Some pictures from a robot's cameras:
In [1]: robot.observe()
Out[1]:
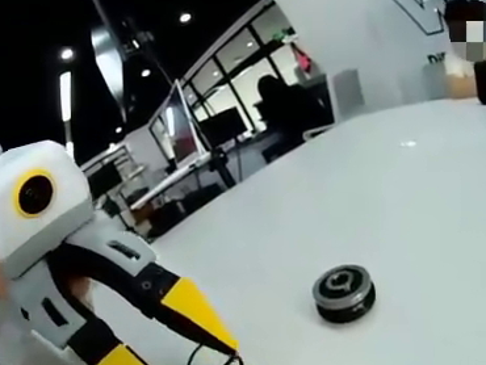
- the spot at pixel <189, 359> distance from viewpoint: 18.7 centimeters
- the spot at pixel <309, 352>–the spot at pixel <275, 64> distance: 375.8 centimeters
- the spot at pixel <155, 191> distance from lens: 72.3 centimeters
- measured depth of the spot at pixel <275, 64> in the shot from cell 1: 347.6 centimeters
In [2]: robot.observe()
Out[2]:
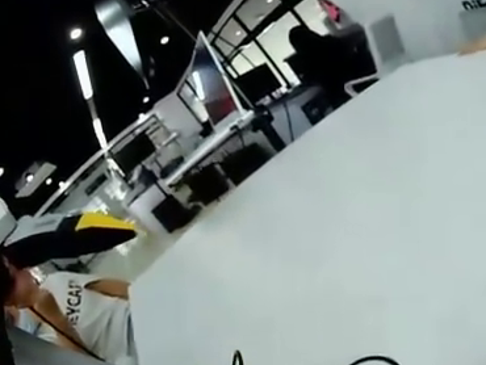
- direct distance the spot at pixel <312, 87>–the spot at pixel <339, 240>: 192.4 centimeters
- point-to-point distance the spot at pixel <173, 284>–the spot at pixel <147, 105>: 482.5 centimeters
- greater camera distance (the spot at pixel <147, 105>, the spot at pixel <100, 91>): the spot at pixel <147, 105>
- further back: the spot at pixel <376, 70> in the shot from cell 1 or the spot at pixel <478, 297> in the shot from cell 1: the spot at pixel <376, 70> in the shot from cell 1
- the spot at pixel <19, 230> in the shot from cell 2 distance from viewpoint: 18.5 centimeters
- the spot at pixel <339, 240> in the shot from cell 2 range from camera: 23.8 centimeters
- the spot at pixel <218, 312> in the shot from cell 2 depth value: 24.8 centimeters
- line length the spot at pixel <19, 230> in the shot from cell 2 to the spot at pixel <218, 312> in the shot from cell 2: 20.9 centimeters
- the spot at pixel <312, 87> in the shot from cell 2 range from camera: 194.9 centimeters
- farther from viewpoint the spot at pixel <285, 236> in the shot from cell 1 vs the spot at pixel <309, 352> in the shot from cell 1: the spot at pixel <285, 236> in the shot from cell 1
